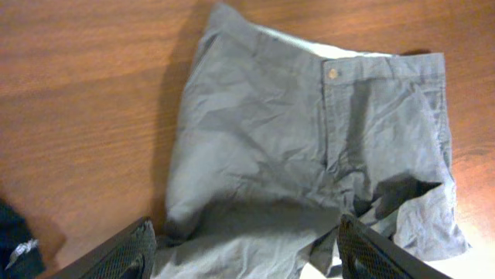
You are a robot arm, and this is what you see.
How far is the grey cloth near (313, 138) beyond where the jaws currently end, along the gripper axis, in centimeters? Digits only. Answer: 28.3
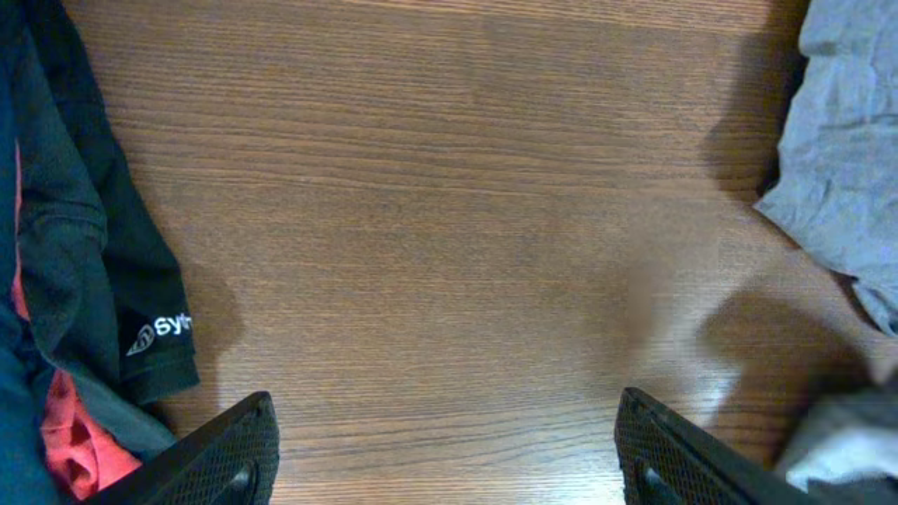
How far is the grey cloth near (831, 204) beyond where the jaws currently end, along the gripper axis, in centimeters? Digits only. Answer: 19.9
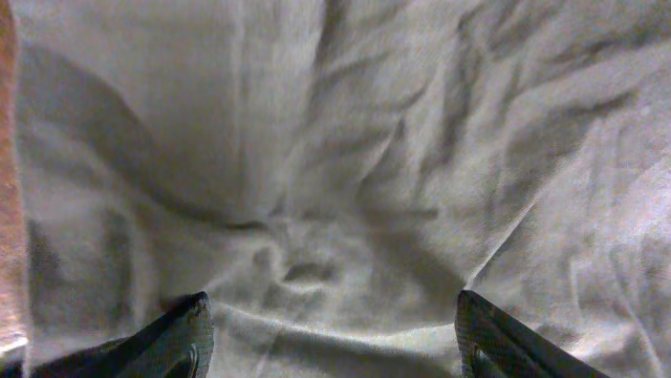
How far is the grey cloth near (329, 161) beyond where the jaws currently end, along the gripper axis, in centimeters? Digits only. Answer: 3.0
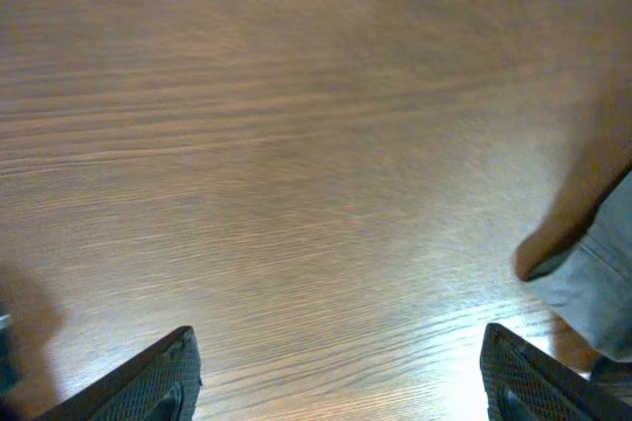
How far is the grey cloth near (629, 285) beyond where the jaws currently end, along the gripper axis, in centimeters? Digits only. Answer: 14.9
